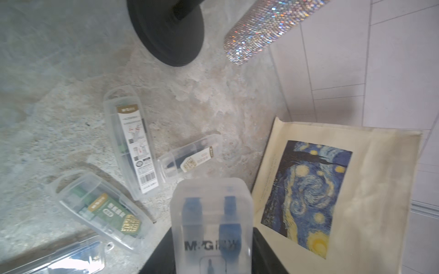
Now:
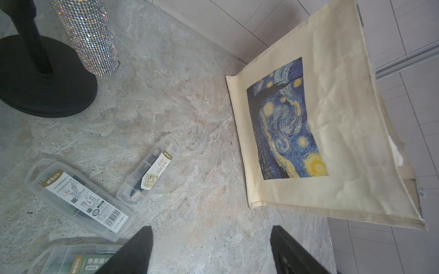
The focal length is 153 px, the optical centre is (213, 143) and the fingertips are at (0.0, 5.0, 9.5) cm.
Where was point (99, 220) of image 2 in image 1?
[137, 172]
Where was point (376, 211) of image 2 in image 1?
out of view
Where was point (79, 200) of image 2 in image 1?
[134, 144]
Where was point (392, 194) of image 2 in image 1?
out of view
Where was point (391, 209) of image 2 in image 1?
out of view
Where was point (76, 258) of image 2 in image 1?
[102, 195]
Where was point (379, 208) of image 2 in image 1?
out of view
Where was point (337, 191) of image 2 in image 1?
out of view
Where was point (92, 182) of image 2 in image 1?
[149, 134]
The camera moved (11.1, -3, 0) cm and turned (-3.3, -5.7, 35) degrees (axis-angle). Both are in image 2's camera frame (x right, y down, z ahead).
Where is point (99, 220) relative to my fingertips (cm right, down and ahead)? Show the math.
Same point in image 1: (137, 172)
Lens distortion: small
Corrected for the turn = (137, 172) rotated by (3.3, 5.7, -35) degrees = (181, 195)
Disparity in x = 181 - 99 = 82 px
Pixels from centre = 181 - 213 = -32 px
Depth = (focal length · move right - pixels from centre · move ahead) / disparity = (153 · 11.1 - (-32) · 0) / 82 = (1698.3 - 0) / 82 = 1698.3 / 82 = 20.7 cm
Right of the camera ≈ -15.4 cm
Down from the camera ≈ 9.6 cm
From the fingertips = (right, down, depth) - fingertips = (-15.4, 9.6, 20.7) - (0.0, 5.0, 9.5) = (-15.4, 4.6, 11.2) cm
Is that point where the fingertips would close? no
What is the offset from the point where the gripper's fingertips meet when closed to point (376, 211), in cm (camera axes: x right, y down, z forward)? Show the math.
Same point in image 1: out of view, so can't triangulate
Estimated depth ≈ 21.9 cm
Right of the camera ≈ 23.5 cm
Down from the camera ≈ 9.0 cm
From the fingertips = (right, down, depth) - fingertips = (23.5, 9.0, 21.9) - (0.0, 5.0, 9.5) = (23.5, 4.0, 12.4) cm
Is that point where the fingertips would close? no
